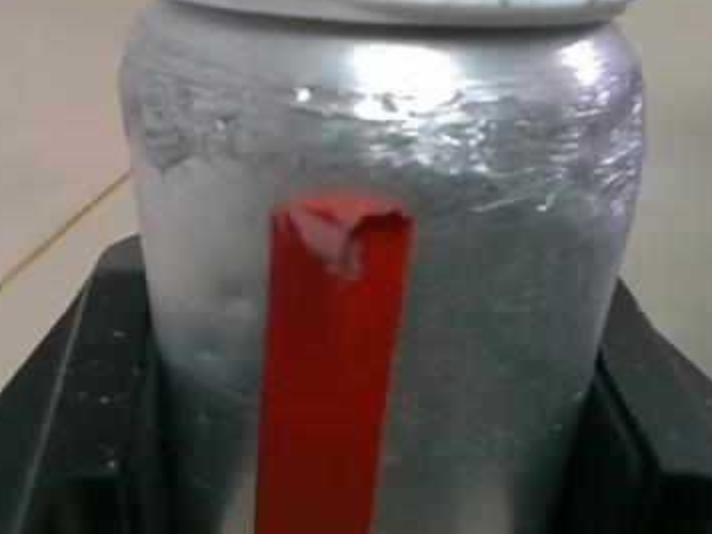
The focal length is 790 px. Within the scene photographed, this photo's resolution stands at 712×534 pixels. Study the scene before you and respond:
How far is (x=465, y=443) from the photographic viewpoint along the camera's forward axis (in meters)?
0.064

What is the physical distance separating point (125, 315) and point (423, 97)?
34 millimetres

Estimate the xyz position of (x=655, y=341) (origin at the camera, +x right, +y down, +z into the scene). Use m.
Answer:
(0.026, 0.006, 0.075)

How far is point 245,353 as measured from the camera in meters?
0.061

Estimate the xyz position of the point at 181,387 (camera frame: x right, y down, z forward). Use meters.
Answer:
(-0.015, 0.010, 0.066)

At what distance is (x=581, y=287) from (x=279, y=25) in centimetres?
3.0

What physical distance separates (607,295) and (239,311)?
3.0cm

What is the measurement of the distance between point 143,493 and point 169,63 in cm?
3.4

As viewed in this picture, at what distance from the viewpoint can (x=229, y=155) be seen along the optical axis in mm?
56

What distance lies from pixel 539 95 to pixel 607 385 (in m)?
0.027

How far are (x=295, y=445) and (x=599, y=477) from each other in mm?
26

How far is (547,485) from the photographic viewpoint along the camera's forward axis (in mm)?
71

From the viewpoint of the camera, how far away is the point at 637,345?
74mm

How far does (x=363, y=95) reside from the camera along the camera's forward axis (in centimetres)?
5.5

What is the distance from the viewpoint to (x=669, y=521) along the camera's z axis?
2.54 inches

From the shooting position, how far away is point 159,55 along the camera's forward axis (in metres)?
0.058

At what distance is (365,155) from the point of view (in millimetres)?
55

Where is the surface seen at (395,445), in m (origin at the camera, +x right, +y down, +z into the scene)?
(0.003, 0.014, 0.063)
